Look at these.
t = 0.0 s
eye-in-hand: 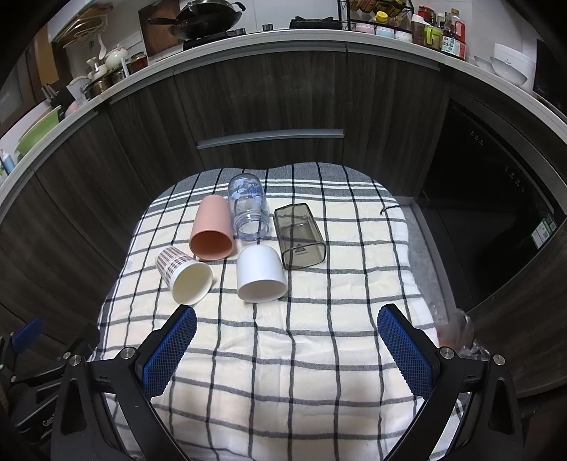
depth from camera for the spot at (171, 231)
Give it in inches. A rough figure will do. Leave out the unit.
17
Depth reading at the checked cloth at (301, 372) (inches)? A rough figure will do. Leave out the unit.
10
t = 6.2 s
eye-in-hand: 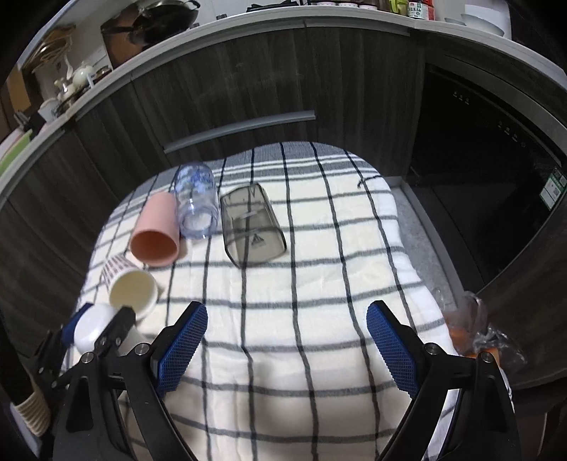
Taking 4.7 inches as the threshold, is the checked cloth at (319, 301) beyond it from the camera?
yep
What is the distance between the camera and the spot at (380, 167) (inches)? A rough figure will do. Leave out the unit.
34
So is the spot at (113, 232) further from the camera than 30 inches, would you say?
nope
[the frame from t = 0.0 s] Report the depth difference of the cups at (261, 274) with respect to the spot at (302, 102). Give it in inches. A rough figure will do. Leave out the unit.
-15
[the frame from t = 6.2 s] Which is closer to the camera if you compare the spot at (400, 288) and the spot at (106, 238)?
spot at (400, 288)
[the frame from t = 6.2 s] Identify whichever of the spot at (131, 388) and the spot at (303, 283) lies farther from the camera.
spot at (303, 283)
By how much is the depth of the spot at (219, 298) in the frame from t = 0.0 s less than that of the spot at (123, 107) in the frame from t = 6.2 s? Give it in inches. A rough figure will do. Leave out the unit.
7
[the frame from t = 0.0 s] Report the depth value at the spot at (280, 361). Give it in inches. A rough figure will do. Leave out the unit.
10
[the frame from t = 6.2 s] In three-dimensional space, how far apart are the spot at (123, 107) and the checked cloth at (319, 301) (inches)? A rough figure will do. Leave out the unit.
35
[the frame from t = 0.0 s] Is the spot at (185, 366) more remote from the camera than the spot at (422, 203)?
nope
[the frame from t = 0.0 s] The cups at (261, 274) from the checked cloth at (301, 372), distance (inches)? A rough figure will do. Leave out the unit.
6
